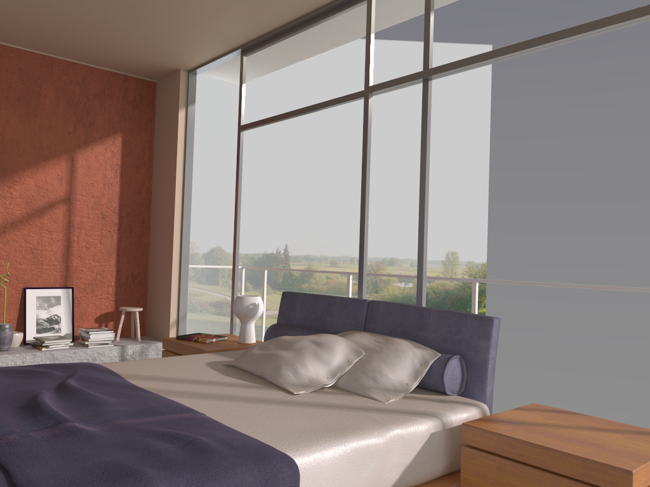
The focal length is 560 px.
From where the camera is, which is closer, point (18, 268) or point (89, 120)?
point (18, 268)

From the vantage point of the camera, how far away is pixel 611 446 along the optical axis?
77.6 inches

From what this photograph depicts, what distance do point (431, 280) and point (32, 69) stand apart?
19187 mm

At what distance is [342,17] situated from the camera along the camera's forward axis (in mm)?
4569

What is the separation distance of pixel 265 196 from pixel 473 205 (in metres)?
8.55

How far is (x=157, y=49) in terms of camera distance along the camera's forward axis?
17.7 feet

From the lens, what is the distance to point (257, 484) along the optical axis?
164cm

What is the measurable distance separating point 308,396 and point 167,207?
4.02 metres

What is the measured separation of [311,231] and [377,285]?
137 inches

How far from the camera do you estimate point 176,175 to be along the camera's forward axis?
5936mm

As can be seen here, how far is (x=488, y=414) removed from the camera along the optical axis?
2516 millimetres

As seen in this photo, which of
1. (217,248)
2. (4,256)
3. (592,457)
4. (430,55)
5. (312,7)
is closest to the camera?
(592,457)

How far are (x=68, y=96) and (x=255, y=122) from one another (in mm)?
2148

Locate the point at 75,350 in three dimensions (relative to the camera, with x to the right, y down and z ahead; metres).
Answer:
(-2.33, 1.00, 5.26)

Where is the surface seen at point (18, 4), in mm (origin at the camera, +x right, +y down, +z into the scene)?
(-2459, -1923, 4519)

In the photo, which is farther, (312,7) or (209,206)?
(209,206)

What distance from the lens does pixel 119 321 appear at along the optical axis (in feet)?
20.0

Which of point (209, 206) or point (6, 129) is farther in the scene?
point (209, 206)

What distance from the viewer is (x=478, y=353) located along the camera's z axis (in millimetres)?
2704

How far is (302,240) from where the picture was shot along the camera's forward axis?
22887 mm

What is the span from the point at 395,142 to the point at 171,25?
18.9 metres

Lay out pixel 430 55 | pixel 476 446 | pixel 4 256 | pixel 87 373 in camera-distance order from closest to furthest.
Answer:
pixel 476 446
pixel 87 373
pixel 430 55
pixel 4 256

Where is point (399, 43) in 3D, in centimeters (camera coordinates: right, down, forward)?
(308, -827, 2326)
